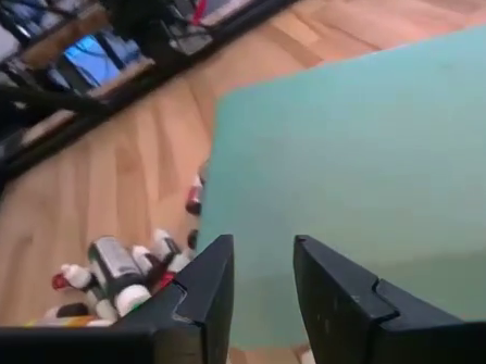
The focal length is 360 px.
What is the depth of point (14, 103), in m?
0.62
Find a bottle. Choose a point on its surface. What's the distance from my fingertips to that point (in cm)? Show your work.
Where the fingertips would meet: at (271, 255), depth ≈ 10.9 cm
Bottle: at (116, 272), depth ≈ 30.6 cm
Ahead = object depth - fingertip depth = 30.6 - 10.9 = 19.7 cm
Right of the fingertips ≈ -11.5 cm
Down from the fingertips ≈ 4.8 cm
Distance = √(ahead² + right² + down²) = √(19.7² + (-11.5)² + 4.8²) = 23.3 cm
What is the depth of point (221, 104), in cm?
31.9
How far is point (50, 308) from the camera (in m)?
0.36
